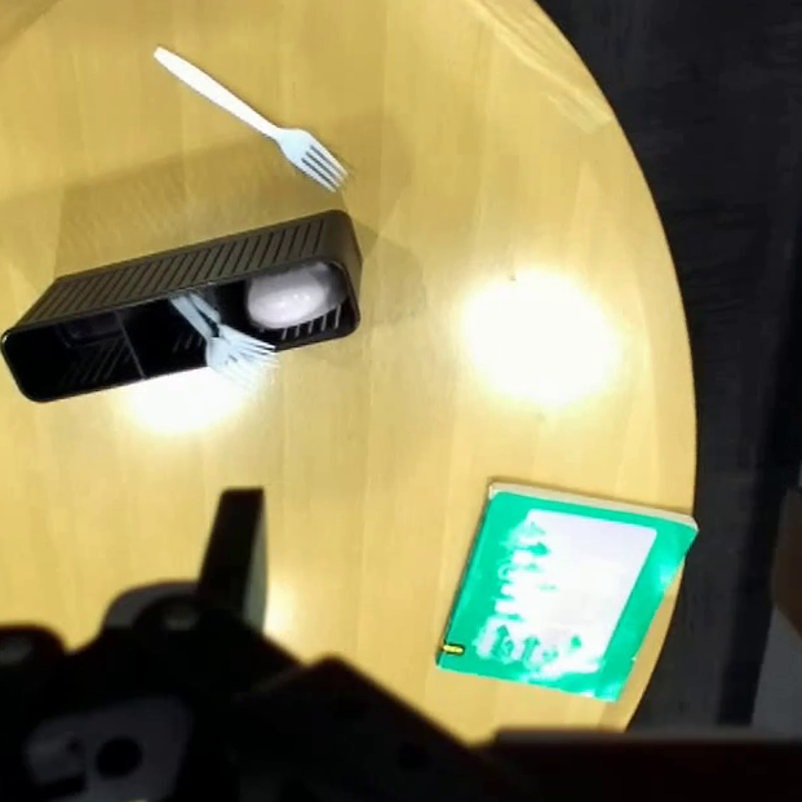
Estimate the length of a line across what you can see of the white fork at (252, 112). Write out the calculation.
True span ≈ 15.2 cm
Edge pixels: (175, 54), (342, 180)
Apparent span = sqrt((342 - 175)^2 + (180 - 54)^2) = 209 px
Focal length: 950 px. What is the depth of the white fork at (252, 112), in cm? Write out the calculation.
Distance from the camera = focal length * true span / apparent span = 950 * 15.2 / 209 = 69.1 cm
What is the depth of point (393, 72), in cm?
69.3
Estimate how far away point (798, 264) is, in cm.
131.8
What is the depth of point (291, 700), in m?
0.093
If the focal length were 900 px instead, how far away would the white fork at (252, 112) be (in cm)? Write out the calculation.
Distance from the camera = focal length * true span / apparent span = 900 * 15.2 / 209 = 65.5 cm
